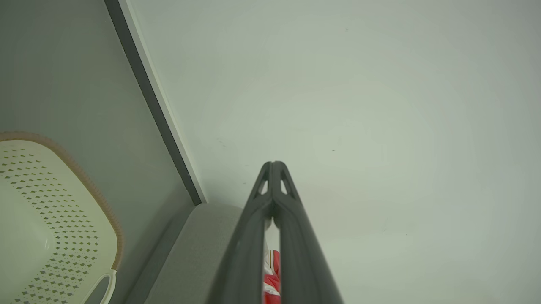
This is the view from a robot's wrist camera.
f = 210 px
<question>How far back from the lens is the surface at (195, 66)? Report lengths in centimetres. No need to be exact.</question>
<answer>56 centimetres, roughly.</answer>
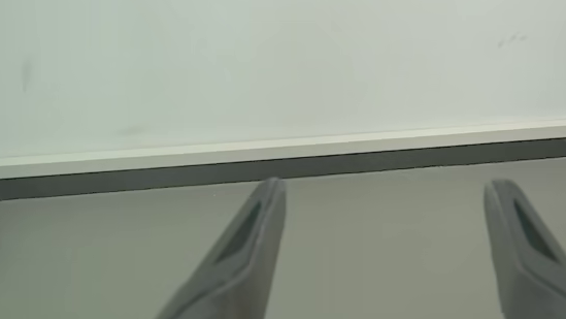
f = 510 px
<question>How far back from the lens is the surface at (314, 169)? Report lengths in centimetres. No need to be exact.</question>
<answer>73 centimetres, roughly.</answer>
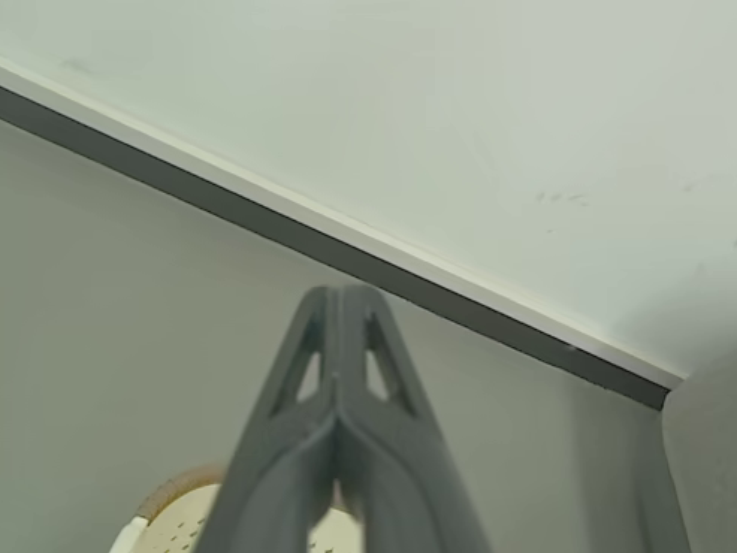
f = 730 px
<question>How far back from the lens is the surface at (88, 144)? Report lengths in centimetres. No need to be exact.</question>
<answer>73 centimetres, roughly.</answer>
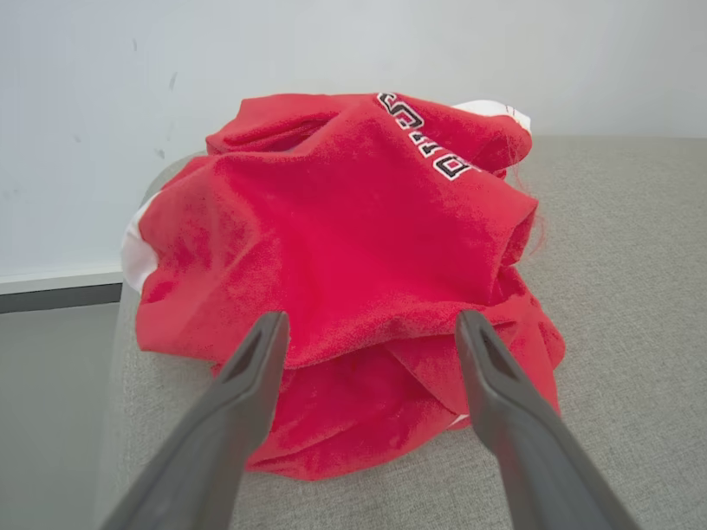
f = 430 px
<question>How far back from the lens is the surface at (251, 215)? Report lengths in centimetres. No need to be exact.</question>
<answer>17 centimetres, roughly.</answer>
